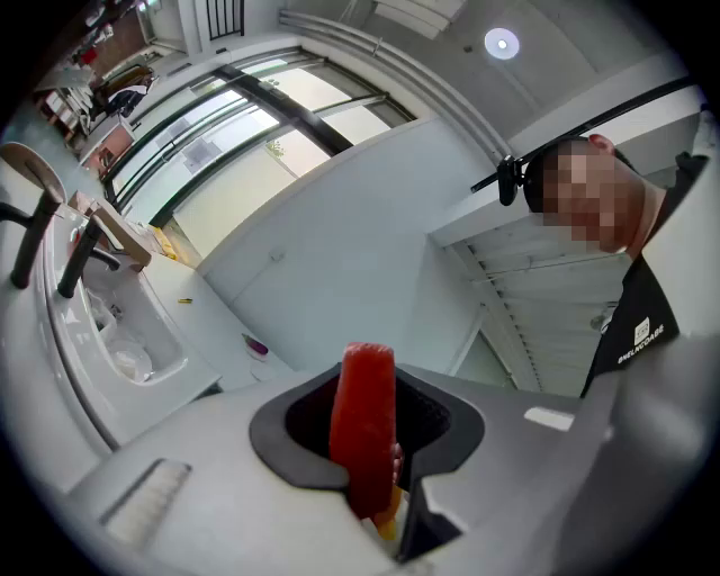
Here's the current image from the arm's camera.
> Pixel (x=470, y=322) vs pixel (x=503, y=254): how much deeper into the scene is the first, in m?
0.38 m
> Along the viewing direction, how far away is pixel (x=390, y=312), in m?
1.42 m
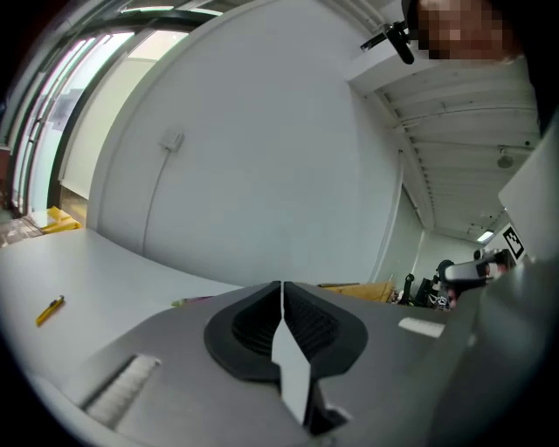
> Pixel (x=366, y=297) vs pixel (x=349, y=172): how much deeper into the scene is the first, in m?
0.26 m
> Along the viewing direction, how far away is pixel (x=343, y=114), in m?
0.78 m
